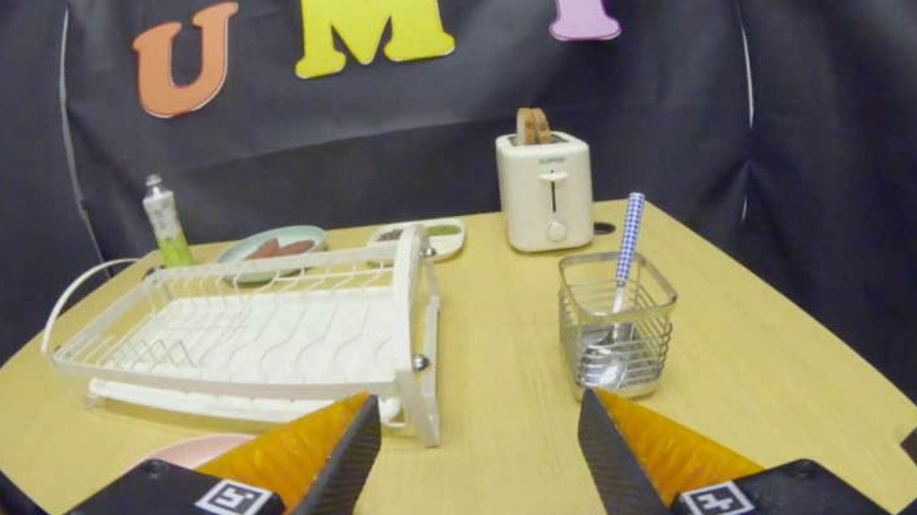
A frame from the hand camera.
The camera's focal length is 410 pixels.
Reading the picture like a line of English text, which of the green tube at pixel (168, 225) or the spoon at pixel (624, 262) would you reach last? the spoon
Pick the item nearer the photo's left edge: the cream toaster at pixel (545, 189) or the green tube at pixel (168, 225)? the green tube
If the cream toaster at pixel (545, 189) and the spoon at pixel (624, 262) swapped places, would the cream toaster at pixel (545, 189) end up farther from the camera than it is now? no
